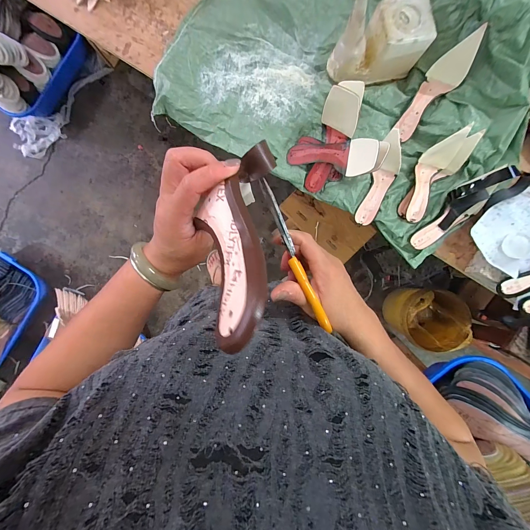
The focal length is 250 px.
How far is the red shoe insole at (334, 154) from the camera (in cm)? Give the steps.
Endpoints: (286, 156), (385, 158)
Physical size ≈ 23.9 cm
Size in pixels = √((385 − 286)² + (158 − 156)²) = 99 px
Depth = focal length × physical size / size in pixels = 250 × 23.9 / 99 = 60.4 cm
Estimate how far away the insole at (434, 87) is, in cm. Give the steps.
Endpoints: (486, 28), (394, 127)
Physical size ≈ 32.5 cm
Size in pixels = √((486 − 394)² + (127 − 28)²) = 135 px
Depth = focal length × physical size / size in pixels = 250 × 32.5 / 135 = 60.2 cm
